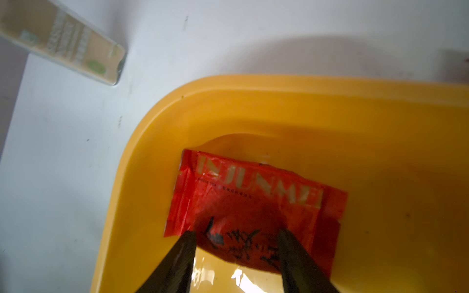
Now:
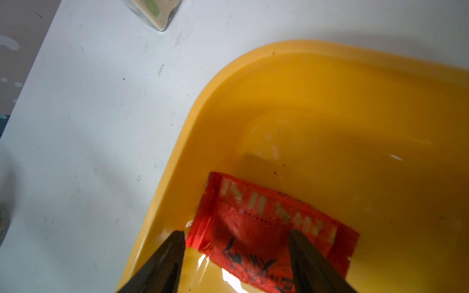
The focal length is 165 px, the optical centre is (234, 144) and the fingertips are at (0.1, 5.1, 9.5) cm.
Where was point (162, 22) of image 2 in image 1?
[111, 77]
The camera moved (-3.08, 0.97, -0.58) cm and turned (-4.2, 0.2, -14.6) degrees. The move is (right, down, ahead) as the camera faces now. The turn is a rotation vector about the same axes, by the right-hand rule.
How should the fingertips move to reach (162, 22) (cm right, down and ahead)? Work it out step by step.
In image 1: (111, 77)
Lens distortion: small
Without the rotation = (111, 77) rotated by (4.2, -0.2, 14.6) degrees = (128, 32)
Shift in x = 128 - 162 = -34 px
Pixels from centre = 128 - 234 = -106 px
Depth = (focal length * move right - pixels from centre * move ahead) / shift = (165 * (-3.08) - (-106) * (-0.58)) / (-34) = (-508.2 - 61.48) / (-34) = -569.68 / (-34) = 16.8 cm
Right of the camera: about -7.4 cm
Down from the camera: about -11.6 cm
From the fingertips = (right, down, depth) - fingertips = (-7.4, -11.6, 16.8) - (0.1, 5.1, 9.5) = (-7.5, -16.7, 7.3) cm
Is that point where the fingertips would close? no
